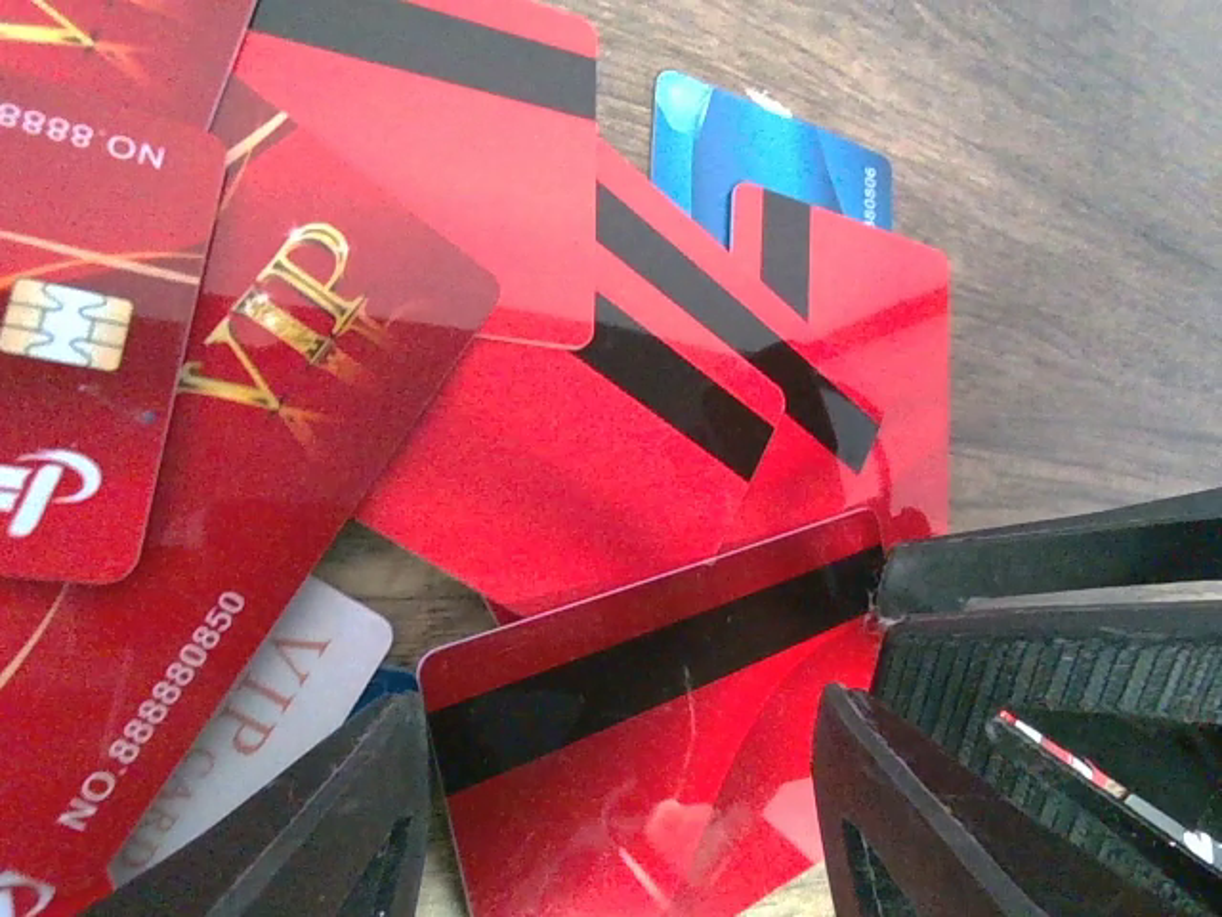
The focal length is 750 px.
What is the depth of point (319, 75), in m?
0.099
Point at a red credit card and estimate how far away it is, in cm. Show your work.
Pixel: (107, 199)
Edges: (111, 107), (111, 581)
Apparent span = 581 - 107 = 474 px
Actual span ≈ 5.5 cm
Distance = focal length · actual span / apparent span = 750 · 5.5 / 474 = 8.7 cm
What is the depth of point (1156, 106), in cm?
19.8
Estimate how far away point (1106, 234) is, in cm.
18.2
